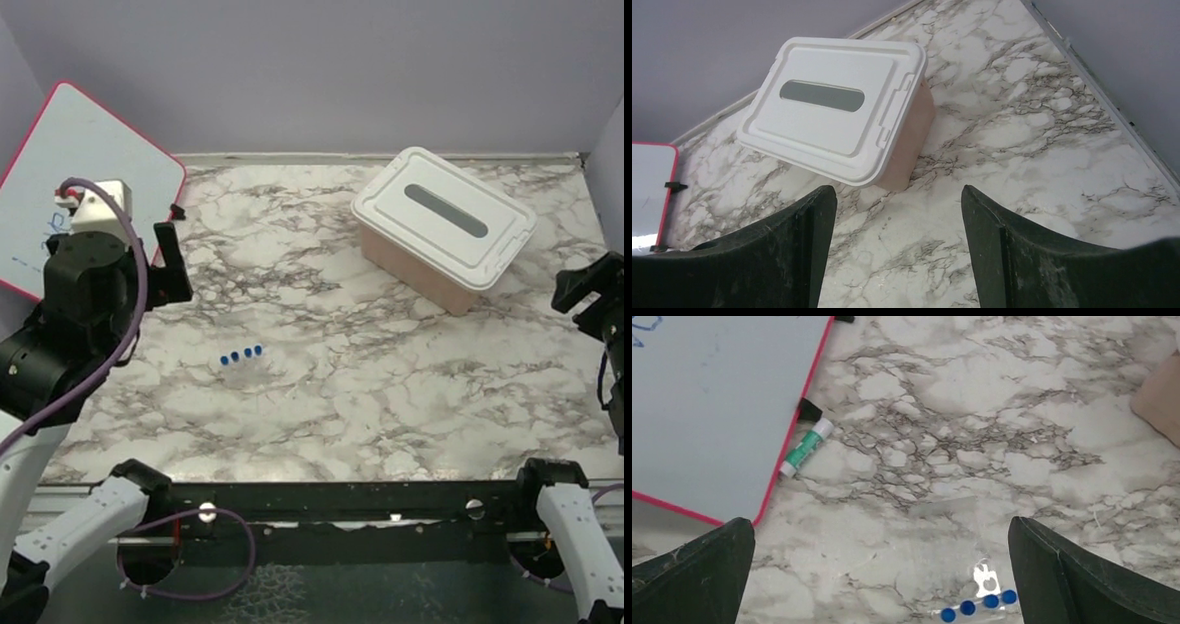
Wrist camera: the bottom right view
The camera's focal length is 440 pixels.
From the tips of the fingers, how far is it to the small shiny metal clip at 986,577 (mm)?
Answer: Approximately 361 mm
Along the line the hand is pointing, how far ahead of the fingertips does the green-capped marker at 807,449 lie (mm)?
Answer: Approximately 259 mm
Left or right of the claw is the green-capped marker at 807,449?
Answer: Left
